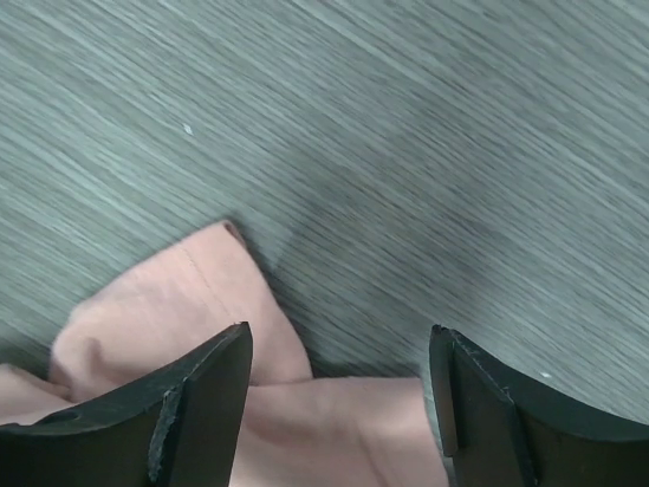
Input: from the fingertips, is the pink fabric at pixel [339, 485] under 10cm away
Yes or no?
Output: yes
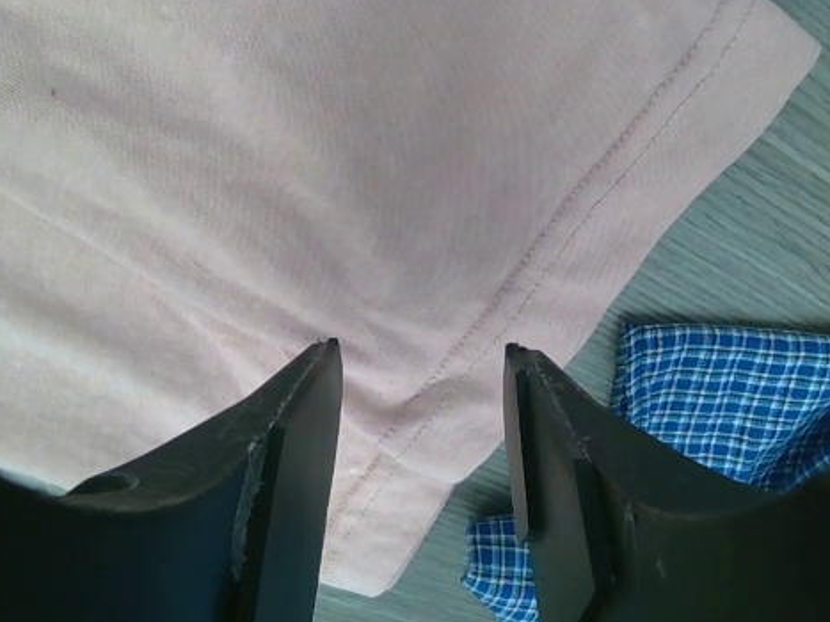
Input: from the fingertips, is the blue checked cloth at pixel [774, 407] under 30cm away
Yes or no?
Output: yes
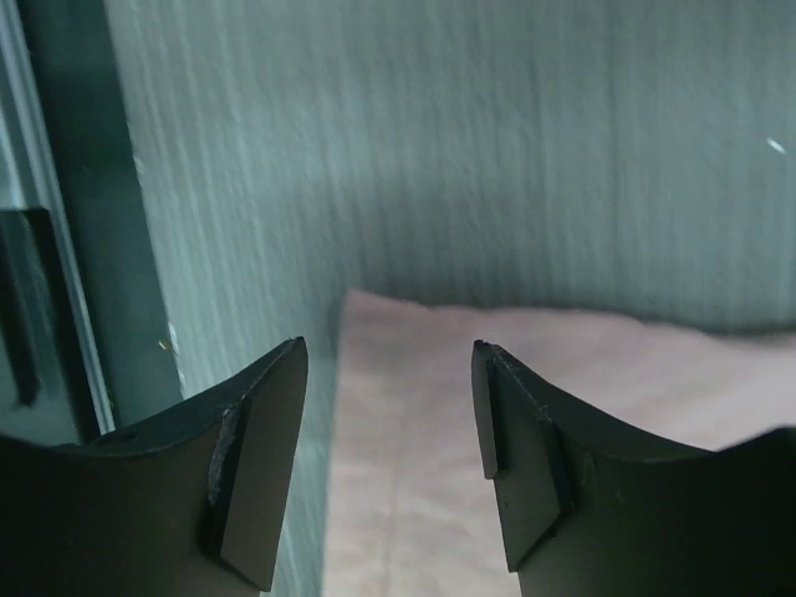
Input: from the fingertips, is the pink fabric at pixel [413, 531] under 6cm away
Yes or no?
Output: no
